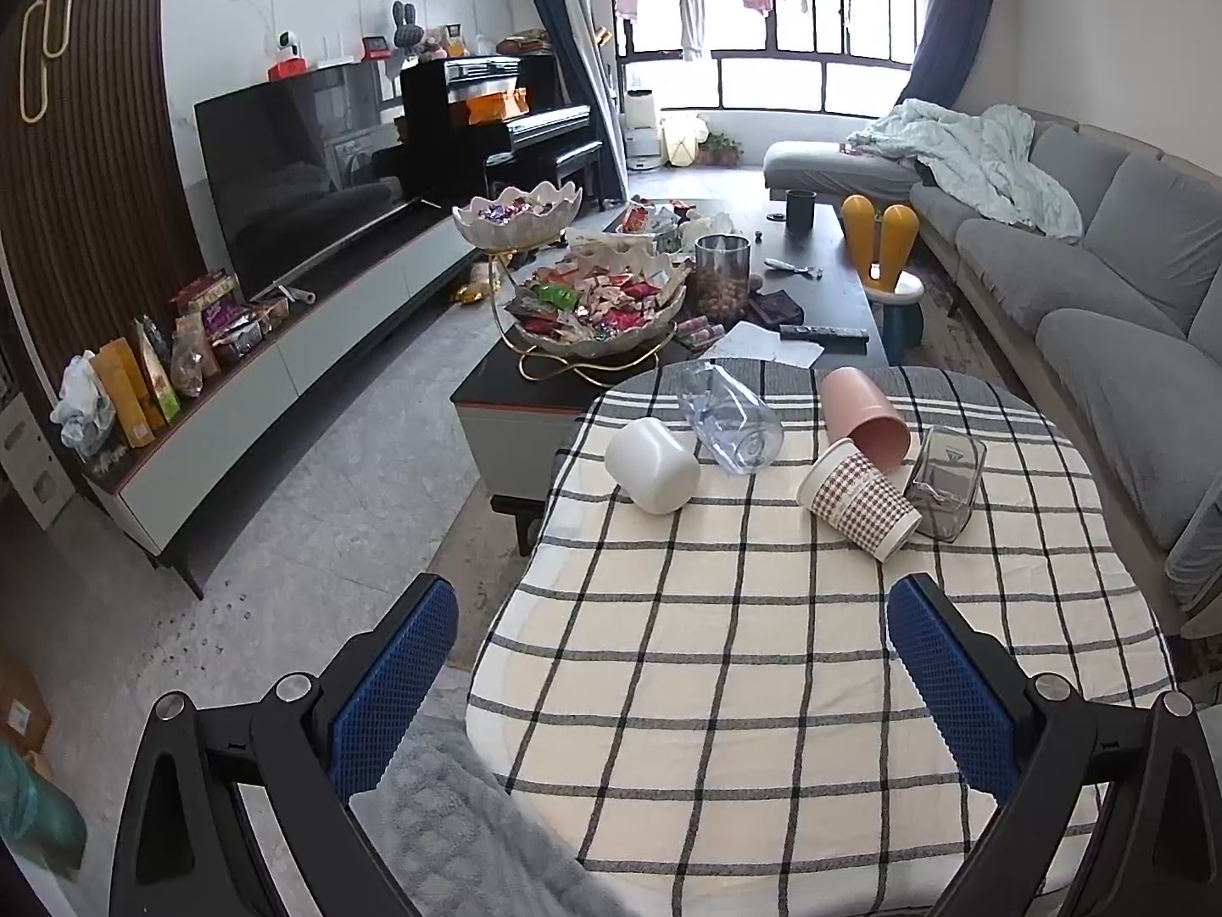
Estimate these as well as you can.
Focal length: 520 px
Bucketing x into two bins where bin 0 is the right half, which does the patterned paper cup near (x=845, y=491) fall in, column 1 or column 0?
column 0
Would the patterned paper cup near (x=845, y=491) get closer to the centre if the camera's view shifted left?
no
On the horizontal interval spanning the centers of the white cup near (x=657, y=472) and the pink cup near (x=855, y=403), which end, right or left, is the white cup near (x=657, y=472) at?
left
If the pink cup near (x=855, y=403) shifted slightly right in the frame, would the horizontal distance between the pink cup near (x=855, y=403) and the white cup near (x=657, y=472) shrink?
no
